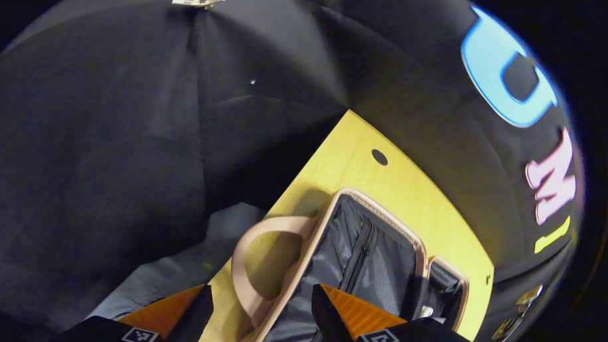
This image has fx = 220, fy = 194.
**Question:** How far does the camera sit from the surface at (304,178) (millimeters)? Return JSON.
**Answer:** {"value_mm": 363}

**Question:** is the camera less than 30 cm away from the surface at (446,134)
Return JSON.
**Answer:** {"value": false}

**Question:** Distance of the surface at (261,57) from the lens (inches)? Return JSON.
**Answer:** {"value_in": 16.0}

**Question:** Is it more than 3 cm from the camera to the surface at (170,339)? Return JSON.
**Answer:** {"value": true}

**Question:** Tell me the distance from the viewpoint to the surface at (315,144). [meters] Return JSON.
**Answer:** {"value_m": 0.740}

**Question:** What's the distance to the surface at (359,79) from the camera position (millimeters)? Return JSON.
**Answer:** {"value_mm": 509}

